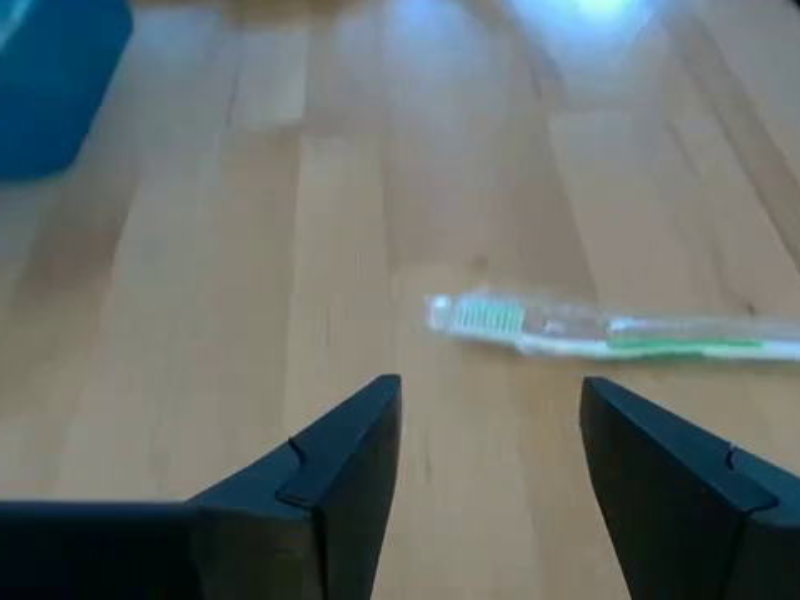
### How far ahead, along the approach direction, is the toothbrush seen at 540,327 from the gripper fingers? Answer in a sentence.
Looking down the gripper's axis, the fingertips are behind the toothbrush seen at 540,327 by 0.123 m.

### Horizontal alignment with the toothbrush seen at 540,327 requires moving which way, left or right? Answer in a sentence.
The side of the gripper that the toothbrush seen at 540,327 is on is the right.

